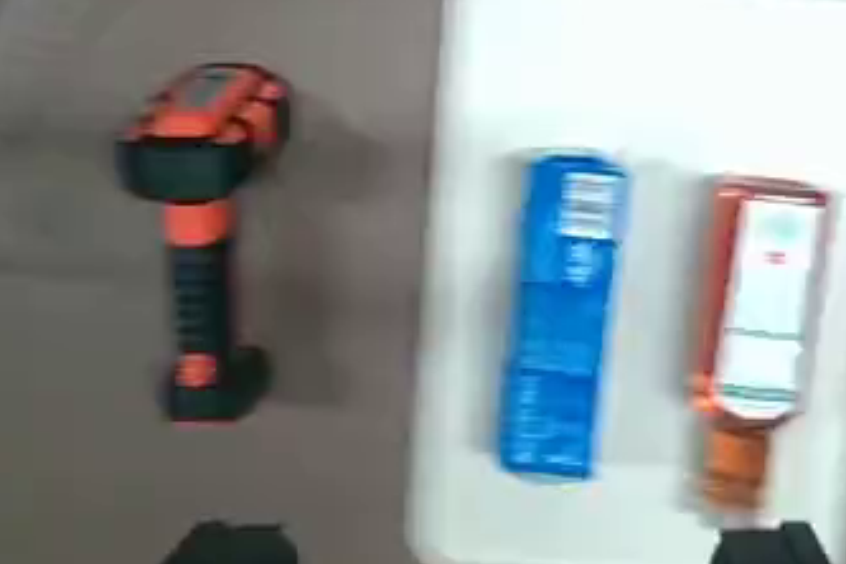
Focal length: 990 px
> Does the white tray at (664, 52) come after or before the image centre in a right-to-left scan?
before
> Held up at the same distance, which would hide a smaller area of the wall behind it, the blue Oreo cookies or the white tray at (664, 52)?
the blue Oreo cookies
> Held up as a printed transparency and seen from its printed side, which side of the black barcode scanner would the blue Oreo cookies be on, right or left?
right
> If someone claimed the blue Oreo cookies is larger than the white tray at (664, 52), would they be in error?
yes
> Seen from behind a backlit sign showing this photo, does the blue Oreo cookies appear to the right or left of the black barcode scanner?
left
